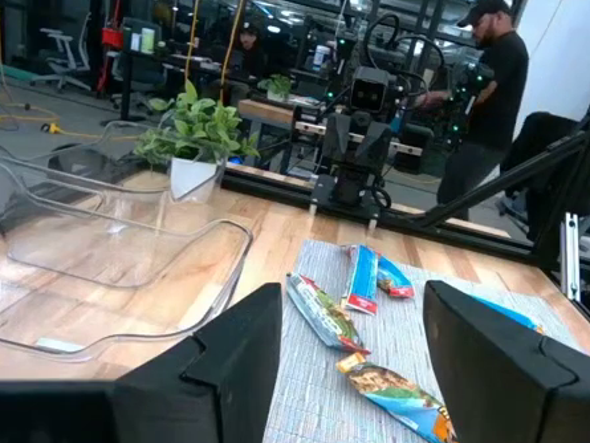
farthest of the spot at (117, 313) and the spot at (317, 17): spot at (317, 17)
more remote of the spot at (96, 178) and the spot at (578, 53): spot at (578, 53)
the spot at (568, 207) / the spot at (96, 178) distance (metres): 0.758
